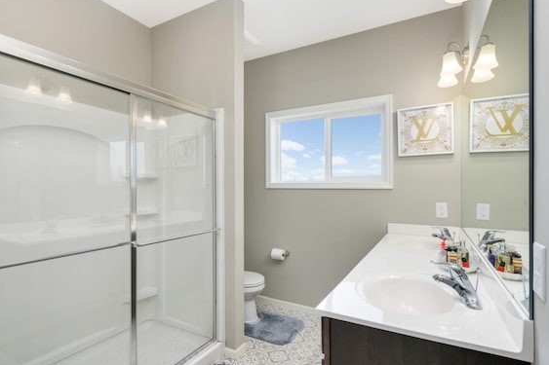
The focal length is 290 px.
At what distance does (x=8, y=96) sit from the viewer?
43.8 inches

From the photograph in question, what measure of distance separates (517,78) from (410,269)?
94 centimetres

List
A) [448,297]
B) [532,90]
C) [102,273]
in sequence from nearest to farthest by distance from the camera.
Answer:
[532,90] < [448,297] < [102,273]

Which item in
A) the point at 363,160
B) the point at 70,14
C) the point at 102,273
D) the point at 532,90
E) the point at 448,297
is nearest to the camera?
the point at 532,90

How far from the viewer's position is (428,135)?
221 cm

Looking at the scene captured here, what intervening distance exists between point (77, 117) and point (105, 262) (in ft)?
2.35

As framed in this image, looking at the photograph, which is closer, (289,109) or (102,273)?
(102,273)

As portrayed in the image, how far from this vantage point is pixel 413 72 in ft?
7.50

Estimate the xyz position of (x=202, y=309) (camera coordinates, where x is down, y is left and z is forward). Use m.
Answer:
(0.87, 0.49, 1.98)

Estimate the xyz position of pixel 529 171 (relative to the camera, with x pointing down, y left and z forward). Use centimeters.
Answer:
(-3, -67, 80)

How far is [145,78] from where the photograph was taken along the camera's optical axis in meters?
2.45

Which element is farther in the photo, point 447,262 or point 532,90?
point 447,262

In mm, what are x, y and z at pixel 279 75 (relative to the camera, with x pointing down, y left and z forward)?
(-1026, -43, 2842)

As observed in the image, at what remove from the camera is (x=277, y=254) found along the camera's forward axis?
8.94 feet

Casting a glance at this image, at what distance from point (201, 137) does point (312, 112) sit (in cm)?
114

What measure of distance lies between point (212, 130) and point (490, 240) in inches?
66.0

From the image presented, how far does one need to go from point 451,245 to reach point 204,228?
4.98 feet

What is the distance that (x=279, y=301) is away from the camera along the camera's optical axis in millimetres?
2799

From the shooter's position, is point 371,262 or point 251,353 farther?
point 251,353

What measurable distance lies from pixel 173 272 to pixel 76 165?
0.83 metres

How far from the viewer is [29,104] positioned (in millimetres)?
1186

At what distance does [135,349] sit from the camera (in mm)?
1527

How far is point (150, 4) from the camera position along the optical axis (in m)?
2.14
